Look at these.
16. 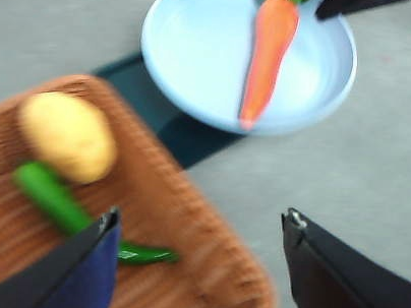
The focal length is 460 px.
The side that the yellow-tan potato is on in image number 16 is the left.
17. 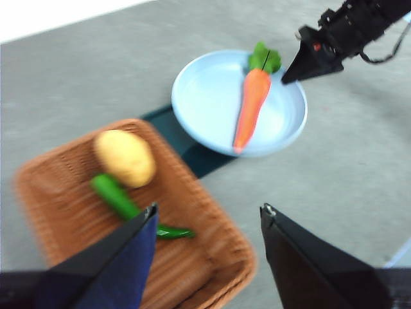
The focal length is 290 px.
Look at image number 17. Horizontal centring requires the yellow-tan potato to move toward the right.
